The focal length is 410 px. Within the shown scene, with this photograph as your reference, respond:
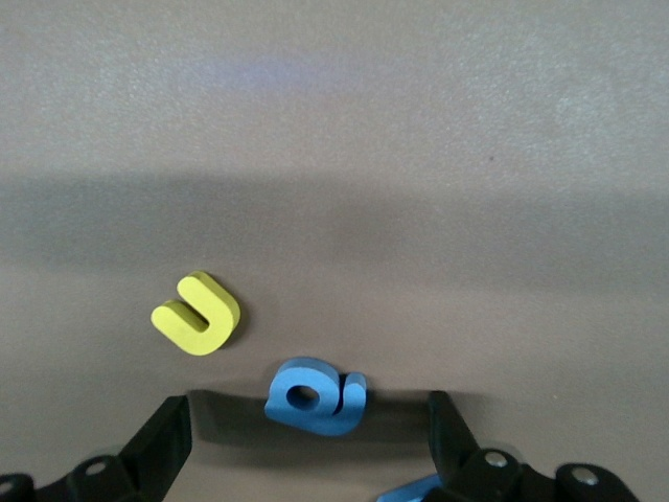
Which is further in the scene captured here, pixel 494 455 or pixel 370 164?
pixel 370 164

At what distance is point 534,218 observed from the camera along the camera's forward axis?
128 millimetres

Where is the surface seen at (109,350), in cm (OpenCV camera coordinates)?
(-8.4, 3.6, 14.7)

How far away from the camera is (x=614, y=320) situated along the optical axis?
13.4cm

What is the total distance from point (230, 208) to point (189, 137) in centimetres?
2.6

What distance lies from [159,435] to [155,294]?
0.046 metres

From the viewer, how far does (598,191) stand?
12.5cm

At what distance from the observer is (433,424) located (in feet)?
0.453

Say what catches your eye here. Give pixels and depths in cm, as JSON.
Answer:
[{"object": "blue letter", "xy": [314, 397], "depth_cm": 14.5}]

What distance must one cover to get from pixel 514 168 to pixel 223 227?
95 millimetres

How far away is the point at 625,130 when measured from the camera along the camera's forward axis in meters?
0.120

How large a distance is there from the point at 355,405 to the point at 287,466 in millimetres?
42

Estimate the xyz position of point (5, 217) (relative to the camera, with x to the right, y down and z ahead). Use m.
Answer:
(-0.114, -0.012, 0.138)

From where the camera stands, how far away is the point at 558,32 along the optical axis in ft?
0.380

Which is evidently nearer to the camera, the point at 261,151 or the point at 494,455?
the point at 494,455

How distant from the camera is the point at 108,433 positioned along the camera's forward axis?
0.155 meters

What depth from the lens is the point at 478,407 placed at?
143 millimetres
